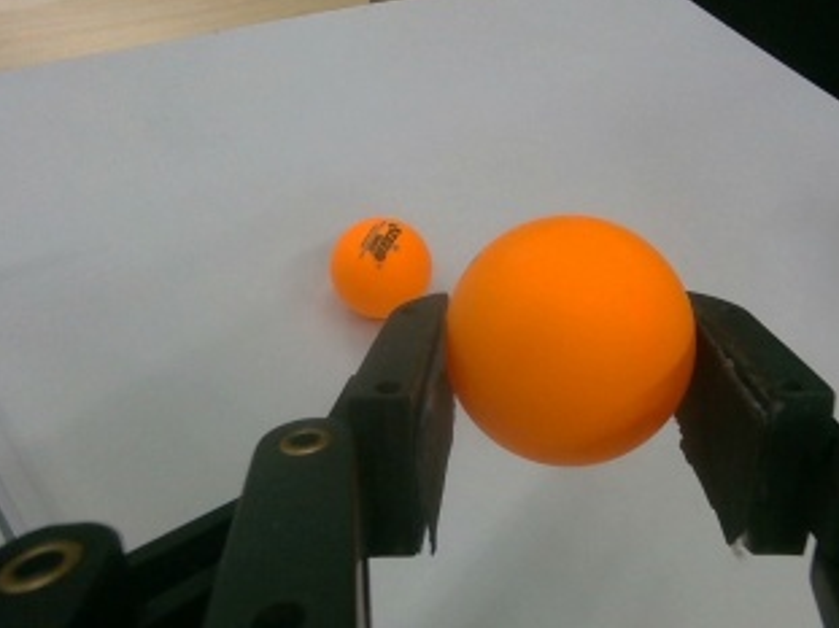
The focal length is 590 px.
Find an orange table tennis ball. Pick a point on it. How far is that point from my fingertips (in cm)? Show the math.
Where the fingertips would meet: at (557, 343), depth: about 11.4 cm
Orange table tennis ball: at (573, 346), depth: about 7.1 cm
Forward = object depth - fingertip depth = 7.1 - 11.4 = -4.3 cm
Right of the fingertips: about -0.2 cm
Down from the fingertips: about -0.2 cm
Total distance = sqrt(forward^2 + right^2 + down^2) = sqrt((-4.3)^2 + (-0.2)^2 + (-0.2)^2) = 4.3 cm
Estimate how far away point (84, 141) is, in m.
0.260
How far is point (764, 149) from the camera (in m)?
0.412
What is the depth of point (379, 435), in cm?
7.1
